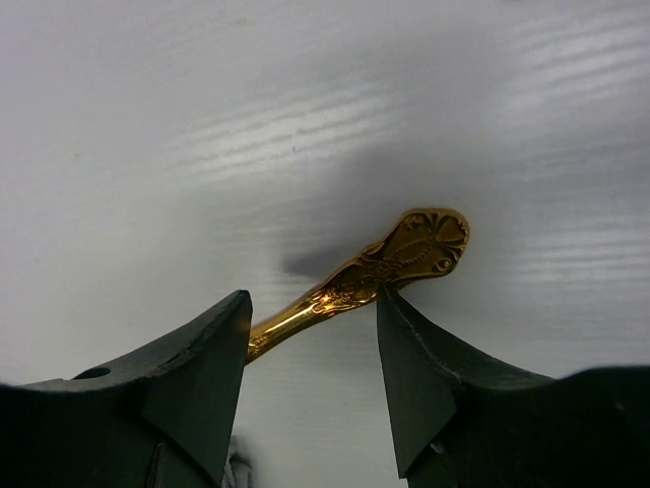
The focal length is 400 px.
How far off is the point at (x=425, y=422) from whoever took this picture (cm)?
Close to 7.7 centimeters.
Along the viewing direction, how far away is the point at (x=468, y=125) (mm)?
Maybe 129 millimeters.
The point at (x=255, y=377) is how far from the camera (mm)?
The camera is 189 millimeters from the point at (x=255, y=377).
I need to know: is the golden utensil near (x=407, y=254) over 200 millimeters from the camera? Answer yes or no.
No
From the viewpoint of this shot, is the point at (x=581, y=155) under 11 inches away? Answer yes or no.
Yes
